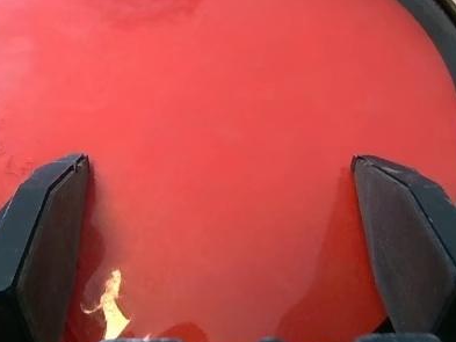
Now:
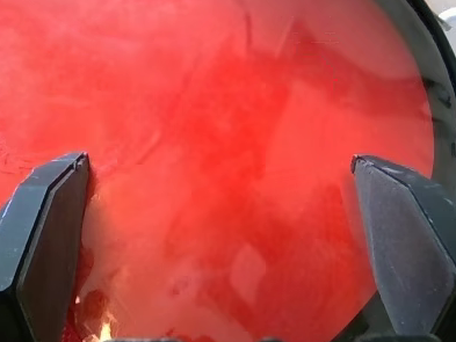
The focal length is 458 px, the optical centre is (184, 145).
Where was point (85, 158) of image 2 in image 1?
[85, 159]
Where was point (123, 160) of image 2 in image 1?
[126, 165]
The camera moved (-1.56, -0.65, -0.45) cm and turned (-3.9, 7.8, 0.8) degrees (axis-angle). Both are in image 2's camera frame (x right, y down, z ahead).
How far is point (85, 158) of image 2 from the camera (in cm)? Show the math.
Same point in image 1: (85, 159)
Lens distortion: small
With the camera's turn undone = (85, 159) rotated by (3.9, -7.8, -0.8) degrees = (17, 130)
Shift in x = 17 − 85 = -68 px
Pixels from centre = 17 − 184 = -167 px
Depth = (focal length × move right − pixels from centre × move ahead) ÷ shift = (458 × (-1.56) − (-167) × (-0.45)) ÷ (-68) = (-714.48 − 75.15) ÷ (-68) = -789.63 ÷ (-68) = 11.6 cm
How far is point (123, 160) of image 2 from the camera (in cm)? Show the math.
Same point in image 1: (126, 165)
Lens distortion: small
With the camera's turn undone = (126, 165) rotated by (3.9, -7.8, -0.8) degrees = (61, 135)
Shift in x = 61 − 123 = -62 px
Pixels from centre = 61 − 184 = -123 px
Depth = (focal length × move right − pixels from centre × move ahead) ÷ shift = (458 × (-1.56) − (-123) × (-0.45)) ÷ (-62) = (-714.48 − 55.35) ÷ (-62) = -769.83 ÷ (-62) = 12.4 cm
